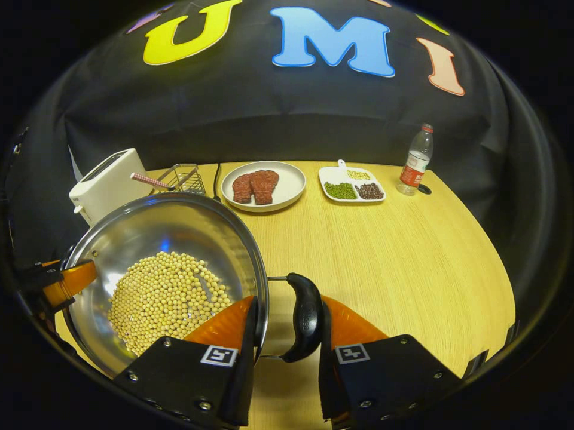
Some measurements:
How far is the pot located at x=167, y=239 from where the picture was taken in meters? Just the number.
0.221
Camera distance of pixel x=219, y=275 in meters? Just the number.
0.193
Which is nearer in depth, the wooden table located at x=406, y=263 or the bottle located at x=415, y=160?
wooden table
